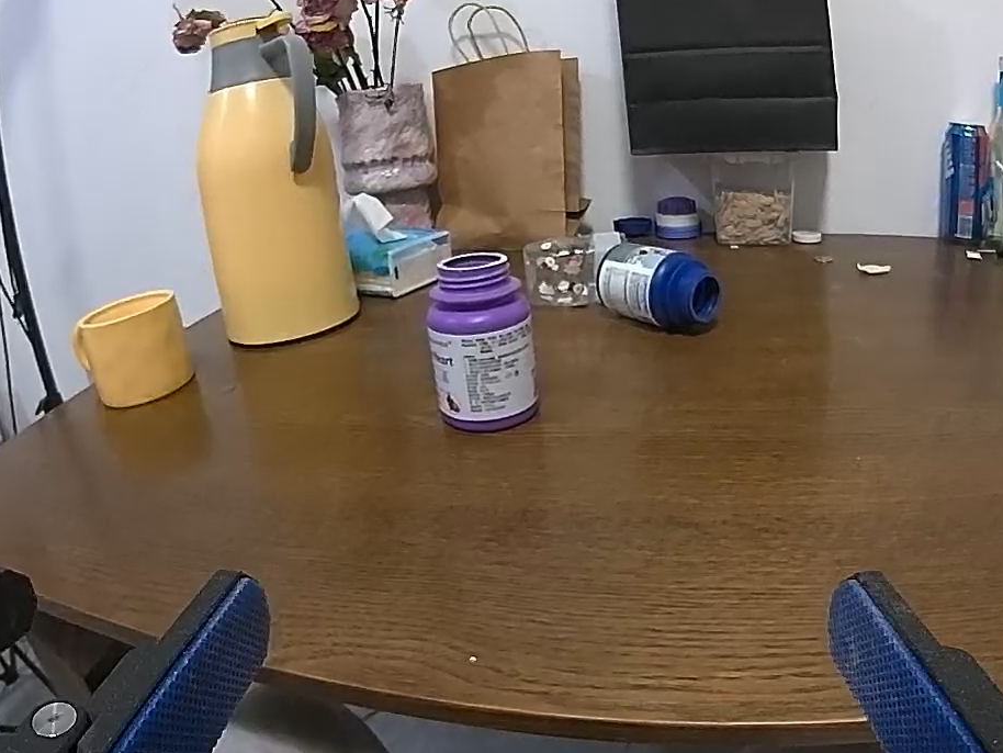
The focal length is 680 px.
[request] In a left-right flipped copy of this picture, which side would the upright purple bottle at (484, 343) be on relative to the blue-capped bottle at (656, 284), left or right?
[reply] right
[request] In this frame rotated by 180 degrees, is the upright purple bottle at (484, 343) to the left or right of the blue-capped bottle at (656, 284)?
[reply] right
